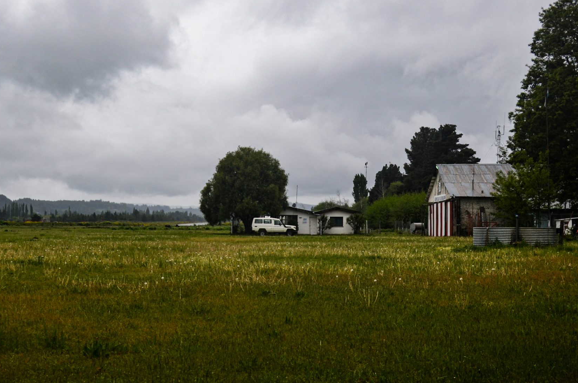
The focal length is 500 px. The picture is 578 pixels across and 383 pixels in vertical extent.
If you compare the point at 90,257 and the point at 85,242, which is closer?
the point at 90,257

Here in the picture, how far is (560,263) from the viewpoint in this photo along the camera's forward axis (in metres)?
15.7

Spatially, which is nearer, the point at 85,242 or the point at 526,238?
the point at 526,238

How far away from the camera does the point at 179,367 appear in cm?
527

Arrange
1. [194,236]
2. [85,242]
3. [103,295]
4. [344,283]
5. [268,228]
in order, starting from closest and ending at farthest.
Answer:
[103,295], [344,283], [85,242], [194,236], [268,228]

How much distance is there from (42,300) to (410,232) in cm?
6800

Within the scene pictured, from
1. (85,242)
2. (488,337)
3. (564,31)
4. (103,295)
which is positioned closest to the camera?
(488,337)

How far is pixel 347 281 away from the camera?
11954 mm

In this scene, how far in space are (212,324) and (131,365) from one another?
214cm

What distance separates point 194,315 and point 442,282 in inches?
247

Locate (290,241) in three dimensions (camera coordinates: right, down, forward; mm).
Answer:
(36, 3908, 39539)

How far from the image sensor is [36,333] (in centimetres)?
650

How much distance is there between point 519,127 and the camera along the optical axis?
4063 centimetres

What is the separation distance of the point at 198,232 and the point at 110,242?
34.4m

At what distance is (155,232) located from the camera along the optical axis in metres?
62.0

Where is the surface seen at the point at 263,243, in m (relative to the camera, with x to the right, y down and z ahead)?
(-1.76, 3.45, 33.12)

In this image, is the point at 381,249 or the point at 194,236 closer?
the point at 381,249

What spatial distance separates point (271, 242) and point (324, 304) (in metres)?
27.7

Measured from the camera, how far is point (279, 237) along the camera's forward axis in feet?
168

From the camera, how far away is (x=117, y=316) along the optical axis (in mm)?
7783

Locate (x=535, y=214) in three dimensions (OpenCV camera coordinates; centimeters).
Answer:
(1746, 164, 3771)

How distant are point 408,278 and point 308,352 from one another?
6949 mm

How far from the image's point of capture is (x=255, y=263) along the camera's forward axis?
15.7m
